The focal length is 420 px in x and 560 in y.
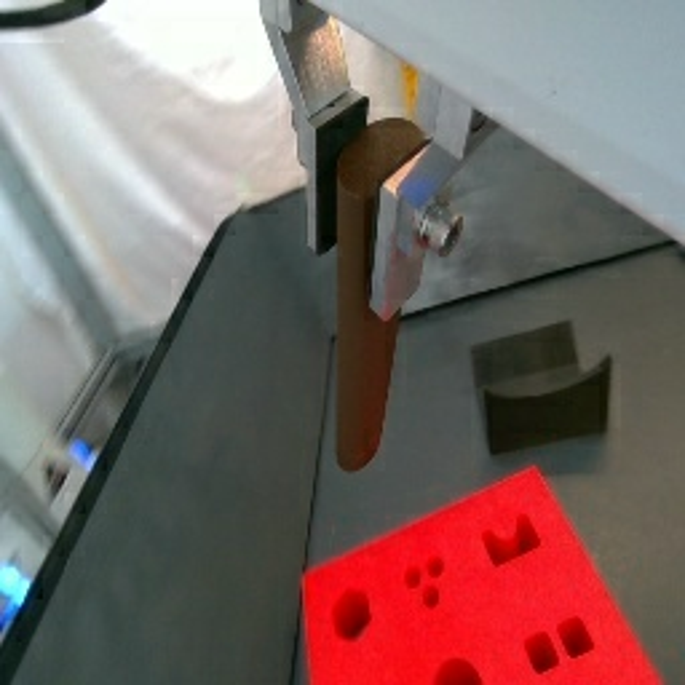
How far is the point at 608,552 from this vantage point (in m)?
0.365

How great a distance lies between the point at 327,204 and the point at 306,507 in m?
0.393

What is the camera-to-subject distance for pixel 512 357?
1.674 feet

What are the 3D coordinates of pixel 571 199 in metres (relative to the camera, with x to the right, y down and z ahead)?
(0.345, -0.160, 0.606)

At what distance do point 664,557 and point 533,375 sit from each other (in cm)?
19.0

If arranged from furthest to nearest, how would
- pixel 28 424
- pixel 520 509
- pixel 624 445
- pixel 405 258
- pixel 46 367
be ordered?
pixel 46 367
pixel 28 424
pixel 624 445
pixel 520 509
pixel 405 258

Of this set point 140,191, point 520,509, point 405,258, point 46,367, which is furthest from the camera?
point 46,367

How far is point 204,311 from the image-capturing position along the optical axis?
1.825 ft

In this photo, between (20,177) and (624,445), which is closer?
(624,445)

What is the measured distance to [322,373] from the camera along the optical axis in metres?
0.629

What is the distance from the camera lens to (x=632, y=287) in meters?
0.546

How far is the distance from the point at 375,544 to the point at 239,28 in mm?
660

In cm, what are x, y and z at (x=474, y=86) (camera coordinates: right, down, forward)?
(2.4, -3.4, 7.2)

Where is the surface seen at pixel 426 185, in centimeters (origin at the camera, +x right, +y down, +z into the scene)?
(2.3, -3.0, 10.6)

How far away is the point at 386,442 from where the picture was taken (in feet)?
1.715

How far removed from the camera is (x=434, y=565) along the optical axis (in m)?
0.362

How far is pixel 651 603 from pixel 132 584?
16.69 inches

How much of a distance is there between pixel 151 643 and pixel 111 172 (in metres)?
0.748

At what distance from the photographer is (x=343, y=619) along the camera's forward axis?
0.368 meters

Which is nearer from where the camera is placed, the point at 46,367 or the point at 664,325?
the point at 664,325

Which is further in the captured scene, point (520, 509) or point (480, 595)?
point (520, 509)

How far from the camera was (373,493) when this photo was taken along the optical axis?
1.585 feet

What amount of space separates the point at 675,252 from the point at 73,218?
109.2 centimetres
